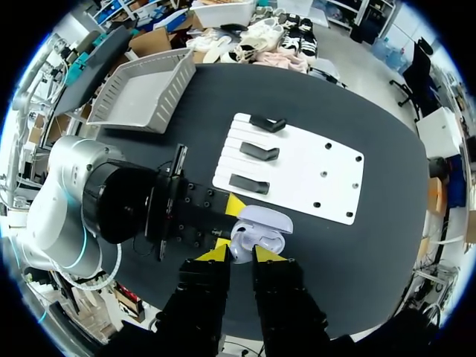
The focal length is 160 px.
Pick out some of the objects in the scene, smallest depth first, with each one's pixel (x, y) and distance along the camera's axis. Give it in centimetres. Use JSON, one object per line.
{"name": "white plastic board", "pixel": [314, 175], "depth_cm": 27.5}
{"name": "gray plastic basket", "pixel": [143, 94], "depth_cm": 35.2}

